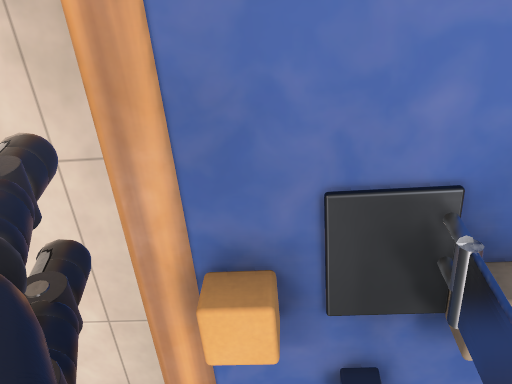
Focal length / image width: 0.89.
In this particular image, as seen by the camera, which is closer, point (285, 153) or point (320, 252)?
point (285, 153)

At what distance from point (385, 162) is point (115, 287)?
131.3 centimetres

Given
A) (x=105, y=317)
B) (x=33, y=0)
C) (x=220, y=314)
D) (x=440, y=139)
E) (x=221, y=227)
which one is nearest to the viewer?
(x=440, y=139)

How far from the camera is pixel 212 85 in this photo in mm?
306

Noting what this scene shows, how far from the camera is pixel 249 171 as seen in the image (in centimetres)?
33.5

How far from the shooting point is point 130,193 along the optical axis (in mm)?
366

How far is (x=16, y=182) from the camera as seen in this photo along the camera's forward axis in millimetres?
107

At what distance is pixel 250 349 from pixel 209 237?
9.2cm

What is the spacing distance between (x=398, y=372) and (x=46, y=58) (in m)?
1.071

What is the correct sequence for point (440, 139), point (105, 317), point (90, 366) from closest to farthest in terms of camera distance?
point (440, 139), point (105, 317), point (90, 366)

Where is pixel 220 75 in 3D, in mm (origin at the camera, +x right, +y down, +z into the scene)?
(-23, -77, 302)

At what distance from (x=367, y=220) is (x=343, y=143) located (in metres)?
0.063

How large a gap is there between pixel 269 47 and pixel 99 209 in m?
1.148

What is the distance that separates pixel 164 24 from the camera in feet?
0.945

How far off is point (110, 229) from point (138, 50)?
44.53 inches

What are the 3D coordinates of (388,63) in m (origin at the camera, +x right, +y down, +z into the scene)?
(0.085, -0.082, 0.293)

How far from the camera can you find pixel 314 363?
16.94 inches

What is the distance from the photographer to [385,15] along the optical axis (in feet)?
0.915

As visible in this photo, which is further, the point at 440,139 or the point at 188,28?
the point at 440,139

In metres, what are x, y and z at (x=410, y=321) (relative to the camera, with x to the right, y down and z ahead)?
(0.134, 0.113, 0.399)

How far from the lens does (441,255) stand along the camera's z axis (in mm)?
353

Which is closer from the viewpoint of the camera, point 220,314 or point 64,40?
point 220,314

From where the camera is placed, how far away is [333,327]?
40.7 cm
